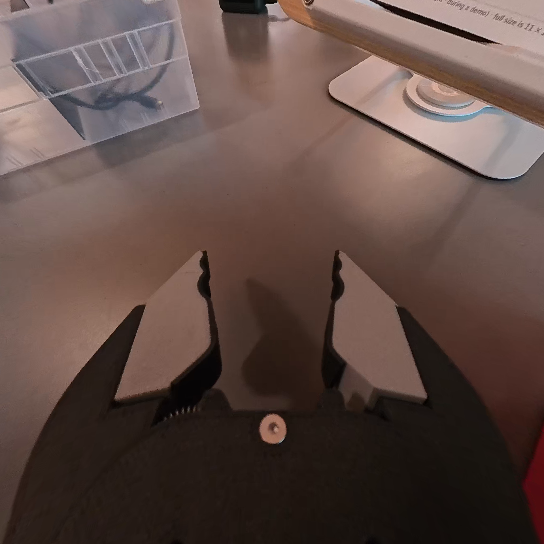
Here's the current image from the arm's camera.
the depth at pixel (316, 336)?
Options: 30.3 cm | 4.4 cm | 8.4 cm | 16.0 cm
16.0 cm
Say the depth of pixel (458, 187).
Options: 20.8 cm | 29.4 cm
20.8 cm
What's the range from the camera to pixel (150, 291)?
Options: 38.6 cm | 18.0 cm
18.0 cm
Which is the more faraway one, pixel (250, 358) or pixel (318, 249)?
Options: pixel (318, 249) | pixel (250, 358)
pixel (318, 249)
Looking at this photo, what's the depth of pixel (245, 151)?
Options: 48.3 cm | 24.2 cm | 96.3 cm
24.2 cm
Distance from pixel (319, 146) to pixel (250, 358)?
Options: 43.1 cm | 21.9 cm | 11.1 cm | 84.9 cm
21.9 cm
what is distance between pixel (316, 336) and pixel (458, 187)
Options: 40.8 cm | 86.8 cm | 19.2 cm
19.2 cm
